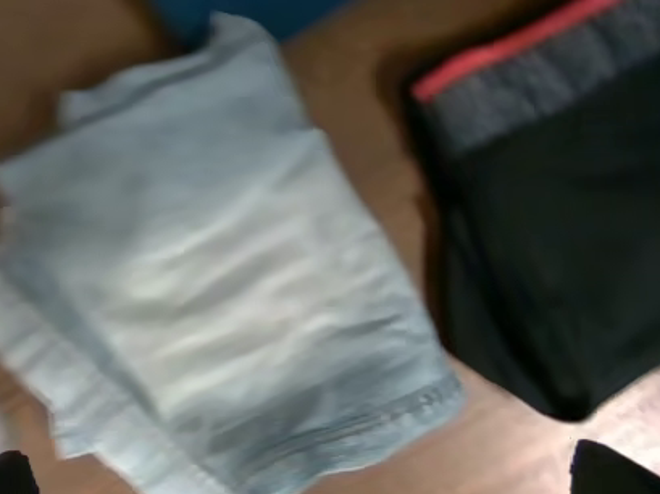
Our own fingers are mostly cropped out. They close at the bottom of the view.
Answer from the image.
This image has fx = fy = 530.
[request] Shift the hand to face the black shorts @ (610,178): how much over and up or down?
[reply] About 0.176 m right and 0.009 m up.
